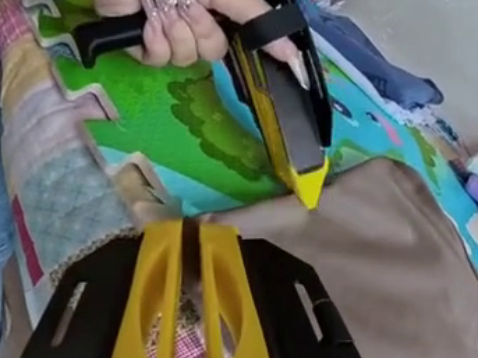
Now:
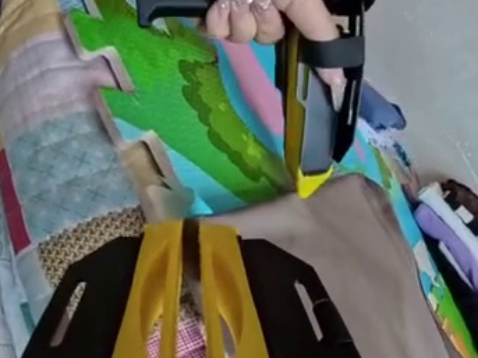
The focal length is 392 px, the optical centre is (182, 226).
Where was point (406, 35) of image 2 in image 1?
[424, 8]
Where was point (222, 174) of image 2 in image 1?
[217, 181]
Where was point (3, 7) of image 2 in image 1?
[3, 68]
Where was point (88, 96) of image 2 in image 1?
[79, 132]
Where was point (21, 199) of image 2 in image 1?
[33, 237]
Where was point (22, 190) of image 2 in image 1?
[33, 228]
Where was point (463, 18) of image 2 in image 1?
out of view
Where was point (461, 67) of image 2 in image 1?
out of view
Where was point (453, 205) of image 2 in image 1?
out of view
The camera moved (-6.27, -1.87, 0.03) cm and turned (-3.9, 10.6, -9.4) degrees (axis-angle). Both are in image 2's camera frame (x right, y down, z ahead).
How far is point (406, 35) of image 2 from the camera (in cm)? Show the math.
Match in image 1: (424, 8)
Lens distortion: too large to triangulate
Depth: about 126.1 cm
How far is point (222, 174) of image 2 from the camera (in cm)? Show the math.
Match in image 1: (217, 181)
Lens distortion: small
With the camera's turn undone = (217, 181) rotated by (3.9, -10.6, 9.4) degrees = (154, 154)
Parallax in x = 154 - 222 = -68 px
Pixels from centre = 154 - 182 = -28 px
Depth = (focal length * move right - pixels from centre * move ahead) / parallax = (392 * (-6.27) - (-28) * 0.03) / (-68) = (-2457.84 - (-0.84)) / (-68) = -2457 / (-68) = 36.1 cm
